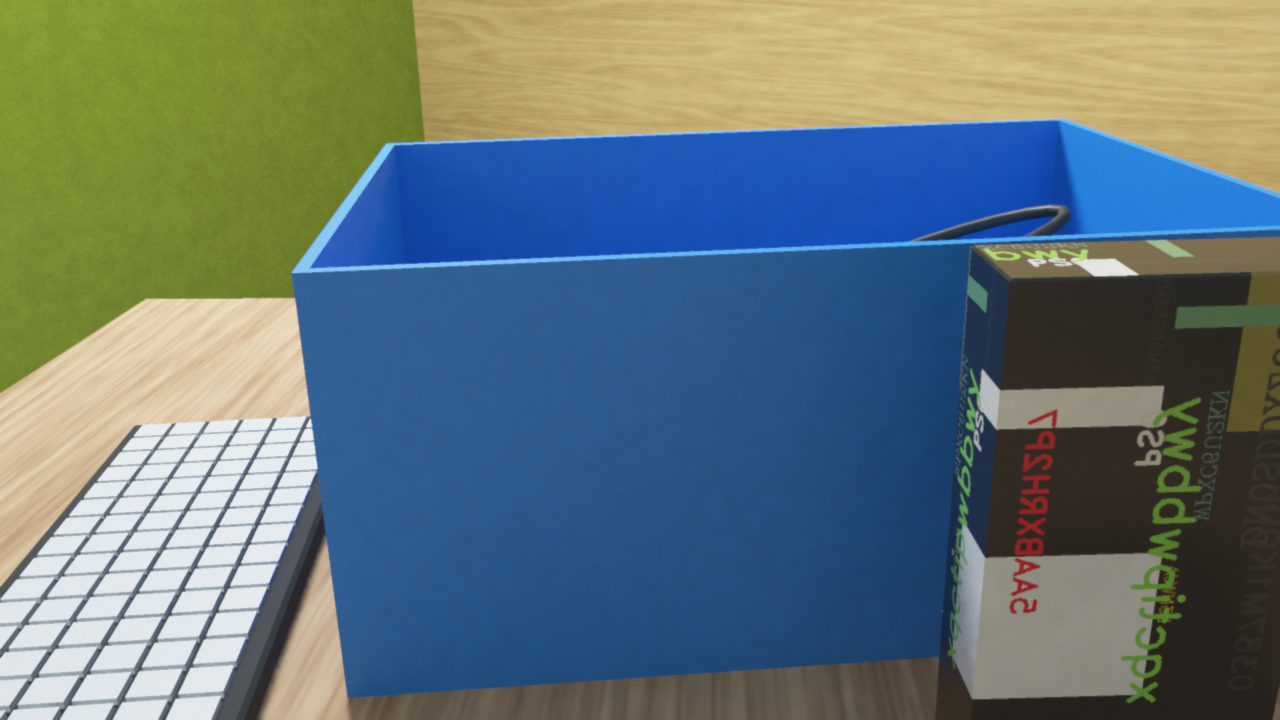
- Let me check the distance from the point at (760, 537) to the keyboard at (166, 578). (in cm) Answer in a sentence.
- From the point at (760, 537) to the keyboard at (166, 578) it is 26.0 centimeters.
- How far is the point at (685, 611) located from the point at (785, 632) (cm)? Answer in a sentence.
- The distance of the point at (685, 611) from the point at (785, 632) is about 4.1 centimeters.
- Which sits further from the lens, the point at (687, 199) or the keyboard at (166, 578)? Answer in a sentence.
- As for the keyboard at (166, 578) and the point at (687, 199), the farther away is the point at (687, 199).
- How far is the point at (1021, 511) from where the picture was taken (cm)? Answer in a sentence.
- The distance from the camera to the point at (1021, 511) is 32.7 centimeters.
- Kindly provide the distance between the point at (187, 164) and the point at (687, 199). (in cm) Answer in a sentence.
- Between the point at (187, 164) and the point at (687, 199), the distance is 314.2 centimeters.
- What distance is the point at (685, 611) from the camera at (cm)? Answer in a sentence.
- The z-distance from the camera to the point at (685, 611) is 44.8 centimeters.
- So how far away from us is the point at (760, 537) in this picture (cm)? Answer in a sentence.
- From the look of it, the point at (760, 537) is 44.0 centimeters from the camera.
